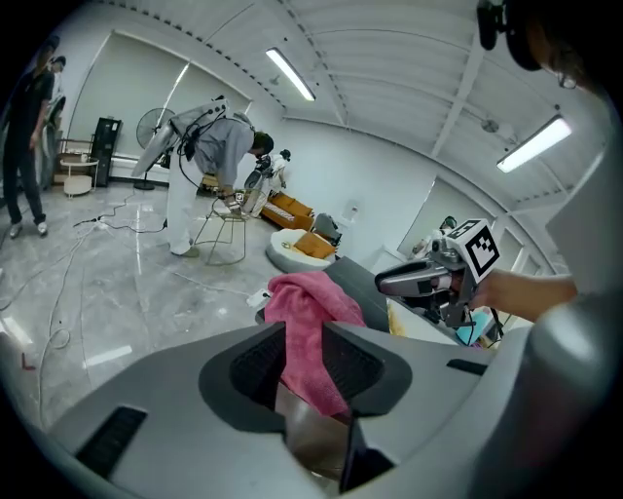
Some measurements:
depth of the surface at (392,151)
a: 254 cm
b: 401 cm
a: 254 cm
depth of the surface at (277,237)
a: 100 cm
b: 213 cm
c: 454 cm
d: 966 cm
b: 213 cm
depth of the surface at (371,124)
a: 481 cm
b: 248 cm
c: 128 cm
b: 248 cm
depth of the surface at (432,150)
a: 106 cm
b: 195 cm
b: 195 cm
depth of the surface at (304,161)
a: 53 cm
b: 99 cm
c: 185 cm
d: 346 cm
d: 346 cm
